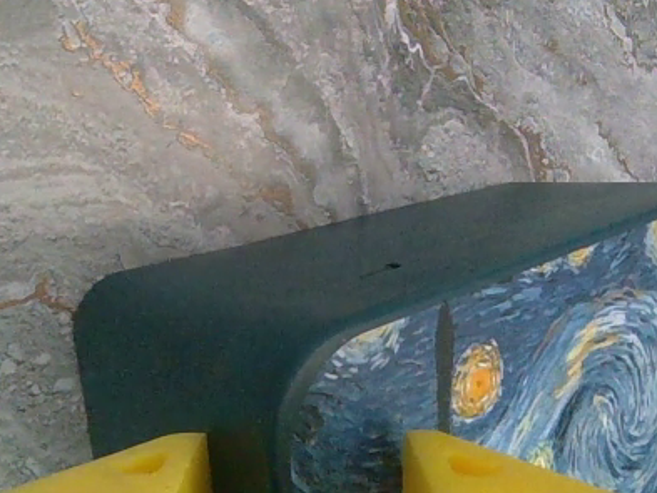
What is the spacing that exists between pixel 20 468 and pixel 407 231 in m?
0.097

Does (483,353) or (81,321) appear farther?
(81,321)

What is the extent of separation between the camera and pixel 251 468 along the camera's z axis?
8.3 centimetres

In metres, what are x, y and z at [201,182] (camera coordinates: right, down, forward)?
(-0.030, -0.015, 0.153)

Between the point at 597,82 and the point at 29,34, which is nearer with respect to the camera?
the point at 29,34

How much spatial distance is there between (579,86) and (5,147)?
22.2 cm

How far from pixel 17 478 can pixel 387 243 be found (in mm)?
90

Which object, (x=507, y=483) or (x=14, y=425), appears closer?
(x=507, y=483)

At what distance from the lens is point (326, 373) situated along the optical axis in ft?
0.272

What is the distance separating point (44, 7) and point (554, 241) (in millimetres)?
107

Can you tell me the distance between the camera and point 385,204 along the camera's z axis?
0.645 ft

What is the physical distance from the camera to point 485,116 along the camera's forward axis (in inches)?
8.91

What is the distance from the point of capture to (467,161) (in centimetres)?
22.1

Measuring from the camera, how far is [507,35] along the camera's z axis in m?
0.231

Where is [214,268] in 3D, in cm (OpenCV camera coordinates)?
(-2.2, 0.4, 12.8)

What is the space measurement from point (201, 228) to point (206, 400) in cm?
6.9

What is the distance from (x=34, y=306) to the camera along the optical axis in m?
0.130

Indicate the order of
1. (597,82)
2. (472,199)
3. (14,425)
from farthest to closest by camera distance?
1. (597,82)
2. (472,199)
3. (14,425)

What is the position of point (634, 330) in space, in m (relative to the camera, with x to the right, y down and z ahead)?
(0.062, 0.017, 0.137)

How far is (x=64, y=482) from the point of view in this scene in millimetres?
74

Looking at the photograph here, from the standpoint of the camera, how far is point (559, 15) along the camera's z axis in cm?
25.2

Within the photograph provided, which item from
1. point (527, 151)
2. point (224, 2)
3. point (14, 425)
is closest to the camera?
point (14, 425)

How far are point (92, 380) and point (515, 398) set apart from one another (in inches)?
3.11
